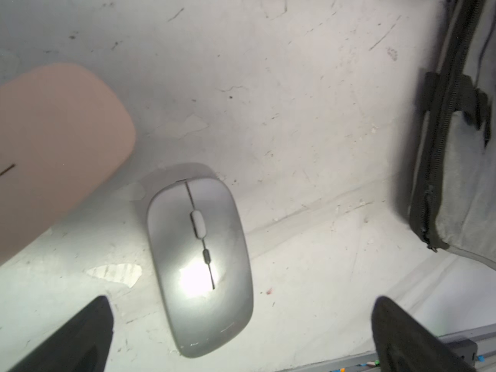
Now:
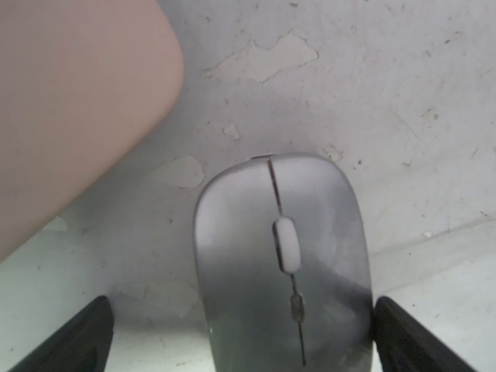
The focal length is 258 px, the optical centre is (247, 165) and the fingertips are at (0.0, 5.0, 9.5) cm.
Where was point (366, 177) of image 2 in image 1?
[239, 189]
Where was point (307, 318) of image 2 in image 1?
[212, 261]
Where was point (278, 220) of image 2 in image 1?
[193, 211]
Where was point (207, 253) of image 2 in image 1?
[151, 235]
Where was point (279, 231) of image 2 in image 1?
[193, 217]
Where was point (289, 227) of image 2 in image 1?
[199, 214]
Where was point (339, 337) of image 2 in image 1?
[231, 271]
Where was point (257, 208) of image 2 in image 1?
[181, 206]
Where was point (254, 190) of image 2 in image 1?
[179, 197]
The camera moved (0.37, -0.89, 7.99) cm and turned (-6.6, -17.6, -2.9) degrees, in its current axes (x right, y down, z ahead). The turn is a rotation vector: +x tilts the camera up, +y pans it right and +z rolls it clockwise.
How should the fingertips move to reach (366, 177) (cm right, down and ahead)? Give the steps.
In image 1: (239, 189)
Lens distortion: small
Corrected for the turn = (239, 189) rotated by (6.6, 17.6, 2.9) degrees = (320, 161)
Disparity in x = 320 - 366 = -46 px
Pixels from centre = 320 - 247 = 73 px
Depth = (focal length × move right - pixels from centre × move ahead) / disparity = (258 × 0.37 - 73 × 7.99) / (-46) = (95.46 - 583.27) / (-46) = -487.81 / (-46) = 10.6 cm
Right of the camera = (x - centre x) × depth / focal length = (366 - 247) × 10.6 / 258 = 4.9 cm
Down from the camera = (y - centre y) × depth / focal length = (177 - 165) × 10.6 / 258 = 0.5 cm
From the fingertips = (right, down, depth) - fingertips = (4.9, 0.5, 10.6) - (0.0, 5.0, 9.5) = (4.9, -4.5, 1.1) cm
Is that point where the fingertips would close? no
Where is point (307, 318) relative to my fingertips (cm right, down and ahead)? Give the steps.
In image 1: (212, 261)
Lens distortion: small
Corrected for the turn = (212, 261) rotated by (6.6, 17.6, 2.9) degrees = (288, 229)
Disparity in y = 229 - 318 = -89 px
Pixels from centre = 229 - 165 = 64 px
Depth = (focal length × move down - pixels from centre × move ahead) / disparity = (258 × (-0.89) - 64 × 7.99) / (-89) = (-229.62 - 511.36) / (-89) = -740.98 / (-89) = 8.3 cm
Right of the camera ≈ 1.9 cm
Down from the camera ≈ 4.6 cm
From the fingertips = (right, down, depth) - fingertips = (1.9, 4.6, 8.3) - (0.0, 5.0, 9.5) = (1.9, -0.4, -1.2) cm
Is that point where the fingertips would close? yes
